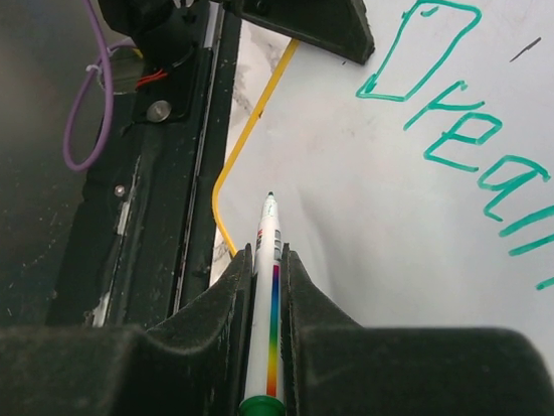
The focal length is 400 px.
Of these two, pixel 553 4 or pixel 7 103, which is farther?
pixel 7 103

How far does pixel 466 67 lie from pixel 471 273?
85 millimetres

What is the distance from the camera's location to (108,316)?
1.185 feet

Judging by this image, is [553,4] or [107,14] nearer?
[553,4]

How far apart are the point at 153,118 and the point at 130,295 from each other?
0.199 metres

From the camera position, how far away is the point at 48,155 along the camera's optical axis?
0.468 m

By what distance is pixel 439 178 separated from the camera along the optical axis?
0.171 metres

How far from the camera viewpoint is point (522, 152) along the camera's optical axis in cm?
14.5

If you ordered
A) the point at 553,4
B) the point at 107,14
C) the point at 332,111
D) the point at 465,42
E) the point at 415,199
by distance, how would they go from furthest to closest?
the point at 107,14 → the point at 332,111 → the point at 415,199 → the point at 465,42 → the point at 553,4

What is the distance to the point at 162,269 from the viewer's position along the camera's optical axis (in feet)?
1.220

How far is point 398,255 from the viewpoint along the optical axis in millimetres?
190

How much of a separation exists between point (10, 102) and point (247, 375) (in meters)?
0.588

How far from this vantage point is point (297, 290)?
104 millimetres

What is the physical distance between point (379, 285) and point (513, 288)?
0.208ft

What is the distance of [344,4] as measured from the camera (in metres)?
0.186

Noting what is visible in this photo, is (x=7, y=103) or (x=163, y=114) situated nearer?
(x=163, y=114)

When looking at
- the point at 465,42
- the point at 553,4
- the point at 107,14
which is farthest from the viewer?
the point at 107,14

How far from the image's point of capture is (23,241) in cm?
42.2

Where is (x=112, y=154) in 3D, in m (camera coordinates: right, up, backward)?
(-0.184, 0.060, -0.444)

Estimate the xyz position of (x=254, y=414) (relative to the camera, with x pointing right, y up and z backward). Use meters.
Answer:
(-0.005, -0.043, -0.081)

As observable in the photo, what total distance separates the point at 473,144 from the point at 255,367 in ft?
0.410

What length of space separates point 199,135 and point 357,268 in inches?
11.07

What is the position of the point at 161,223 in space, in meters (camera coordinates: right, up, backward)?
(-0.114, -0.015, -0.393)
